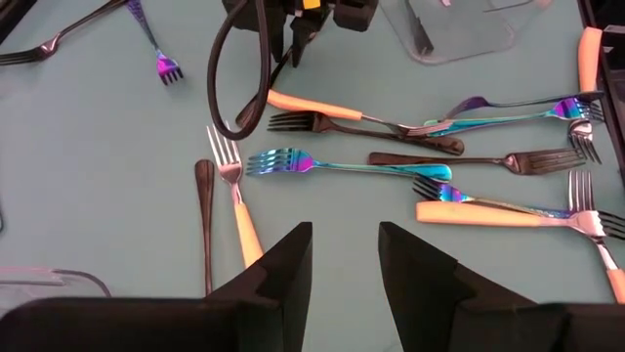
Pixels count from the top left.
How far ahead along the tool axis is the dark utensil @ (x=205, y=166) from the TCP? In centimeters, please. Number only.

20.5

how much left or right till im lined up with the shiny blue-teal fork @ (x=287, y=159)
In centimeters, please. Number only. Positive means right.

-3.7

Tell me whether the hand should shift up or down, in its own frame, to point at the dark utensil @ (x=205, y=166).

down

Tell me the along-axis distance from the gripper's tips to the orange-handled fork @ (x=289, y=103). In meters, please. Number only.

0.246

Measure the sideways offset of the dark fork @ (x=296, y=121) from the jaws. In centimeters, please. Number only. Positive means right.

-3.1

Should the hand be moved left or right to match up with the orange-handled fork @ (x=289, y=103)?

left

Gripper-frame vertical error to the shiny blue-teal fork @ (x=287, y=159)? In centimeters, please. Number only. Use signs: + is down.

3.0

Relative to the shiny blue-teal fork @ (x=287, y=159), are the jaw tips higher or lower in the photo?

lower

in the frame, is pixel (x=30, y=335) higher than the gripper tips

no

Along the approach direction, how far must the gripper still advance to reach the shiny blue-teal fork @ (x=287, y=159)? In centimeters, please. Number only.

19.2

